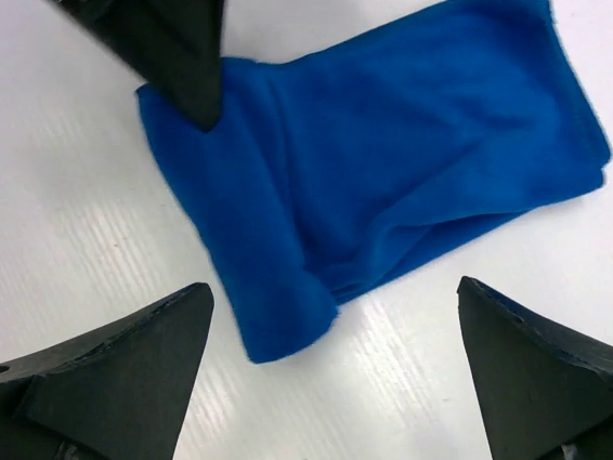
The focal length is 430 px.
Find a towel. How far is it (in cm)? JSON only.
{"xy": [379, 167], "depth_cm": 26.5}
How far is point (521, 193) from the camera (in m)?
0.27
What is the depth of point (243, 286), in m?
0.23
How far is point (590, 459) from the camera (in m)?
0.07
